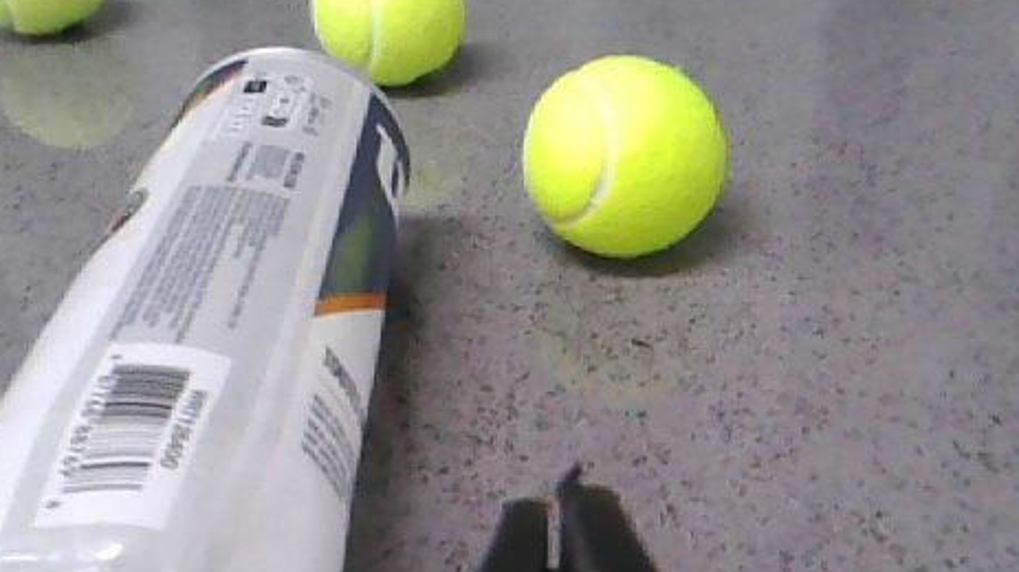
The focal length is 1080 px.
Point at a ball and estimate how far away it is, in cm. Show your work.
Position in the image: (384, 1)
Endpoints: (311, 11), (463, 11)
Span in the image = 463 − 311 = 152 px
Actual span ≈ 6.7 cm
Distance = focal length × actual span ÷ span in the image = 1080 × 6.7 ÷ 152 = 47.6 cm
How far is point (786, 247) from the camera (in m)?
0.38
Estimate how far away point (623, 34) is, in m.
0.56
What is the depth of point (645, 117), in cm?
33.3
